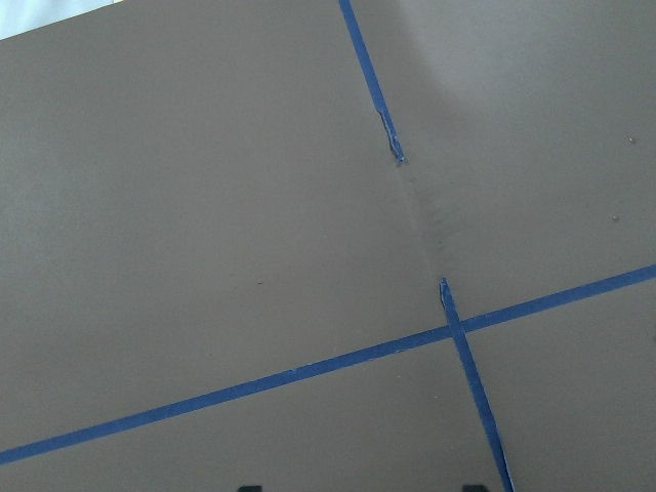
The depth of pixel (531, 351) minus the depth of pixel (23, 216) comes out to -7 cm.
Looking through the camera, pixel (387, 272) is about 39 cm away.
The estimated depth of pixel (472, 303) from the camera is 38 cm.
